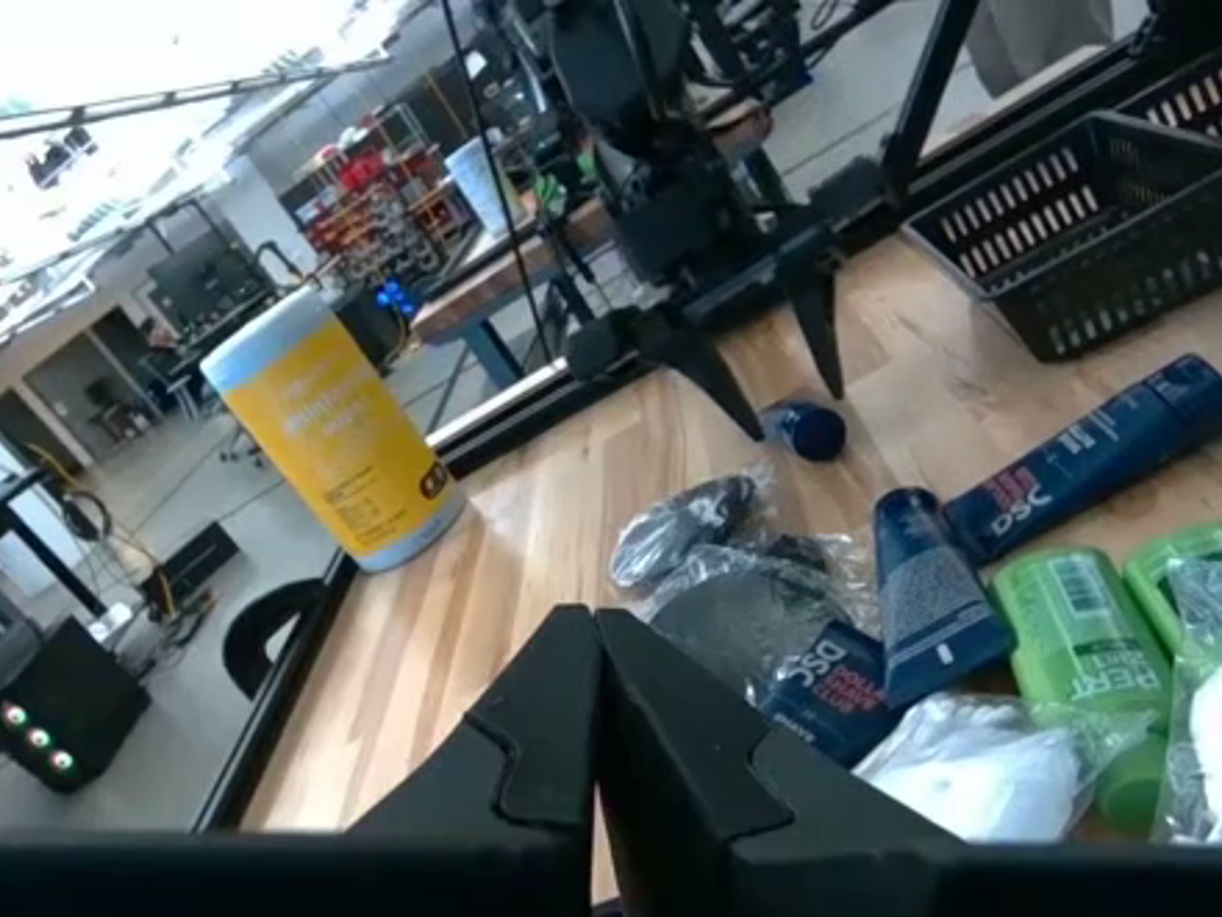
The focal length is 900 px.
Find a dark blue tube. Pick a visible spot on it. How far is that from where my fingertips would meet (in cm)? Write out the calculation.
Where the fingertips would meet: pixel (601, 666), depth: about 11.0 cm
Dark blue tube: pixel (1162, 418), depth: about 32.2 cm
Ahead = object depth - fingertip depth = 32.2 - 11.0 = 21.2 cm
Right of the fingertips: about 22.3 cm
Down from the fingertips: about -5.2 cm
Straight-line distance = sqrt(ahead^2 + right^2 + down^2) = sqrt(21.2^2 + 22.3^2 + (-5.2)^2) = 31.2 cm
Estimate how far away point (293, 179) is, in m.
5.257
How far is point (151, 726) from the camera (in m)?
3.610
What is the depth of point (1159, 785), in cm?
21.4
